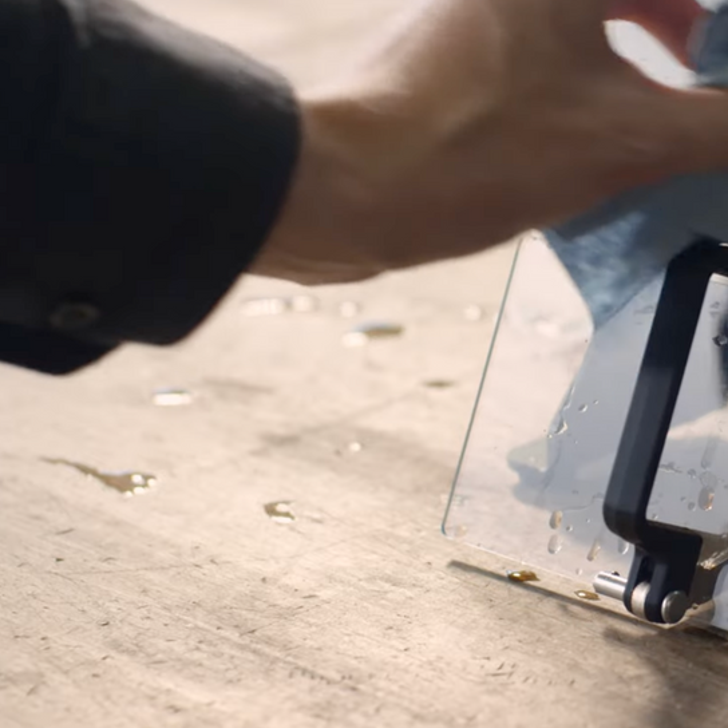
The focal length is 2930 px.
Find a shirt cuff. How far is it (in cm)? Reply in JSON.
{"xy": [154, 177], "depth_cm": 61.1}
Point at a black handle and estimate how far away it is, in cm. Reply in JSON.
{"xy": [655, 426], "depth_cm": 69.8}
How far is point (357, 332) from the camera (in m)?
0.93
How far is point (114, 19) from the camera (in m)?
0.61
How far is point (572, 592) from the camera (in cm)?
75.1
